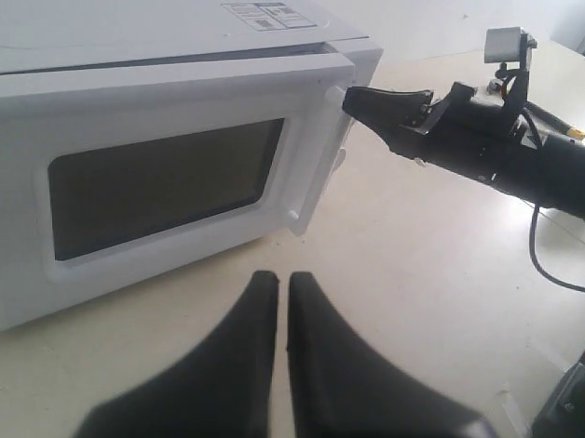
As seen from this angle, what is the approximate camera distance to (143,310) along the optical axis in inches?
19.52

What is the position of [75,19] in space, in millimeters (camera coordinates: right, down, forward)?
(-182, -168, 382)

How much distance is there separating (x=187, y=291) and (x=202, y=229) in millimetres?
74

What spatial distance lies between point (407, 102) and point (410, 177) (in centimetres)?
41.0

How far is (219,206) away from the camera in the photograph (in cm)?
51.1

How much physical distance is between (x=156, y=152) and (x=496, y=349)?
45.6 centimetres

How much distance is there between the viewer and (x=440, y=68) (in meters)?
1.25

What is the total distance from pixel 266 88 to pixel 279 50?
73 mm

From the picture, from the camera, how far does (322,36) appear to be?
0.50 metres

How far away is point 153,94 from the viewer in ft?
1.11

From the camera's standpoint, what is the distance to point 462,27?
128.4 centimetres

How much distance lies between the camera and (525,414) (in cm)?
51.0

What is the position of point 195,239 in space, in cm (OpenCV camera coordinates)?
(-11.0, 2.3, 51.7)

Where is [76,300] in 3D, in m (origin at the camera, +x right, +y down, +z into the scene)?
(-0.207, 0.078, 0.448)

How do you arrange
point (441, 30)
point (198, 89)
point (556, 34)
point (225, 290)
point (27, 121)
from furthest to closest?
point (556, 34), point (441, 30), point (225, 290), point (198, 89), point (27, 121)

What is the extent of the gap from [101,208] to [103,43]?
0.444 ft

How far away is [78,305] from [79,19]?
0.28 meters

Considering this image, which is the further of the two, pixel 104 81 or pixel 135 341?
pixel 135 341

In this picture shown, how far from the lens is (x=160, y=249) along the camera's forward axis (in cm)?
49.0

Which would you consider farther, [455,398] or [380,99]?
[455,398]

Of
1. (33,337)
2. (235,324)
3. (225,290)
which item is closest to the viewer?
(235,324)

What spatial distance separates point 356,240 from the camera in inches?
25.73

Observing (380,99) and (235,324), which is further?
(380,99)
